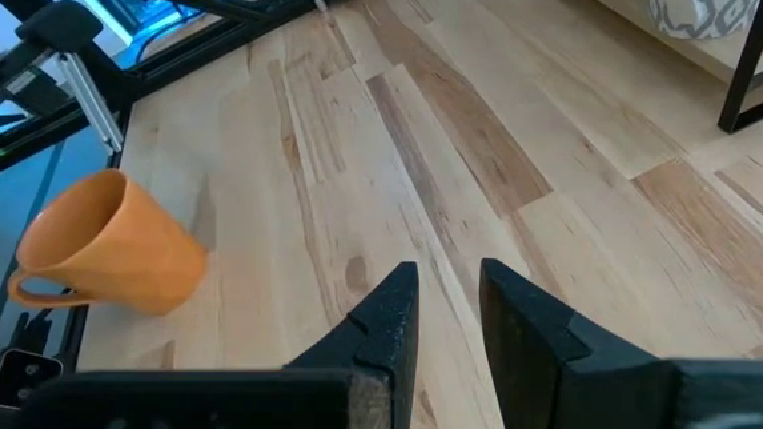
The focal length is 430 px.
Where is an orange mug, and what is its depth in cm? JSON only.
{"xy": [108, 245], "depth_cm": 28.7}
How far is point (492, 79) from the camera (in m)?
0.40
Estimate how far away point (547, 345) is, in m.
0.07
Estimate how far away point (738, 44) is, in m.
0.27
